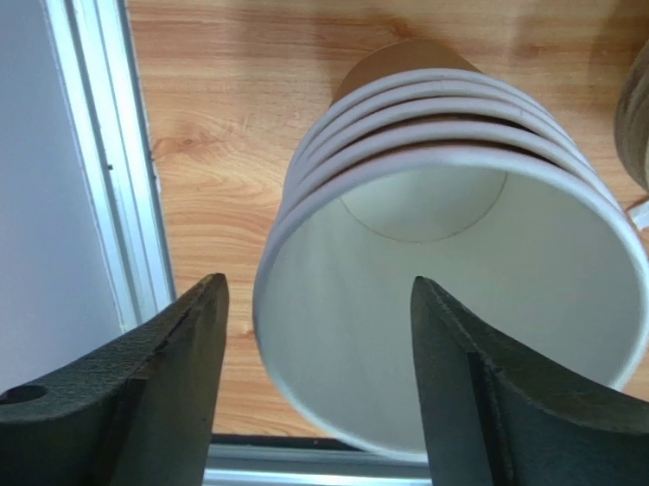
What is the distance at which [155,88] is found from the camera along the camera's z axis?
24.8cm

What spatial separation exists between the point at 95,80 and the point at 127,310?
0.150m

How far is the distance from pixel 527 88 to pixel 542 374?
7.26 inches

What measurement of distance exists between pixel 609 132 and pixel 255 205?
0.167m

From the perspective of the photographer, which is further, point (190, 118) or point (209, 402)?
point (190, 118)

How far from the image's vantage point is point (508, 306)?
0.577ft

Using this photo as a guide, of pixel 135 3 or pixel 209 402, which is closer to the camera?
pixel 209 402

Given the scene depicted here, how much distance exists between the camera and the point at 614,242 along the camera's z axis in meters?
0.133

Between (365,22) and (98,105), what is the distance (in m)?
0.136

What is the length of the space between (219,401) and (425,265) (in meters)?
0.203

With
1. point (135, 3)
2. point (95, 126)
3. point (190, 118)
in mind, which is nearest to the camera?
point (135, 3)

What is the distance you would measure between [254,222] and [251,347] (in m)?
0.086

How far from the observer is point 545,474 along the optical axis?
0.062 metres

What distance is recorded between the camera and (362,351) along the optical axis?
6.70 inches

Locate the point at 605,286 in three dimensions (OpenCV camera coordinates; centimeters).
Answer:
(7.2, 1.1, 14.3)

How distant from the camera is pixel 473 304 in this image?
18.5 cm

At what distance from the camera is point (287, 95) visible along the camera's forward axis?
0.246 metres

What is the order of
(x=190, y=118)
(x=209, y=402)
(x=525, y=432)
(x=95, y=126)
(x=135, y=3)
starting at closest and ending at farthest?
1. (x=525, y=432)
2. (x=209, y=402)
3. (x=135, y=3)
4. (x=190, y=118)
5. (x=95, y=126)

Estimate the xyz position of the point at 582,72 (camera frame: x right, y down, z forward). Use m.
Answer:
(0.109, -0.072, 0.234)

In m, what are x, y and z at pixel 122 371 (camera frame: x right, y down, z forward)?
(-0.030, 0.019, 0.084)

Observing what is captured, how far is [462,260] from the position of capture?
20.2cm

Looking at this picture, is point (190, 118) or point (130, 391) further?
point (190, 118)

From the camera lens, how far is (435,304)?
121 mm
